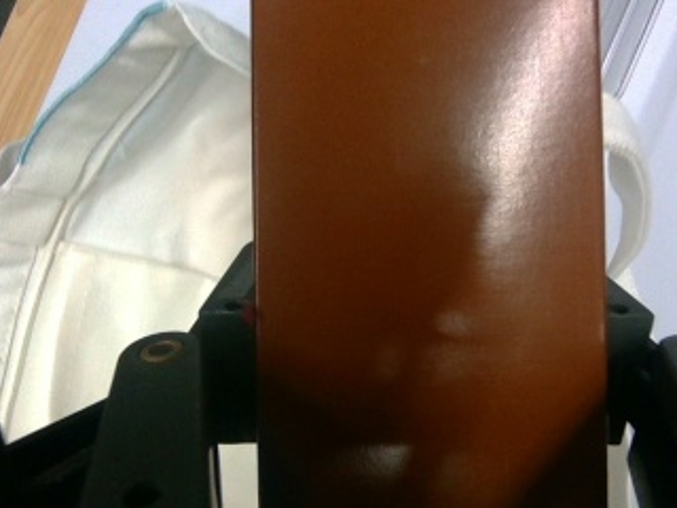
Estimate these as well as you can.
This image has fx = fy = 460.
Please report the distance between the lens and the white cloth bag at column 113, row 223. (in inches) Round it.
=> Approx. 10 inches.
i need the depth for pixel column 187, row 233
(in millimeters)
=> Approx. 264 millimeters.
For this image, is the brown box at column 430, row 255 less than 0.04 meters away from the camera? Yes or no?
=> No.
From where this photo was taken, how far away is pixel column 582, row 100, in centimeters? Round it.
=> Approx. 7 centimeters.
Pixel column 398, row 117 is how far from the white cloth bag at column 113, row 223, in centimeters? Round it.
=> Approx. 21 centimeters.
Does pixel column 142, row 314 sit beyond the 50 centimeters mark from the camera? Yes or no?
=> No.
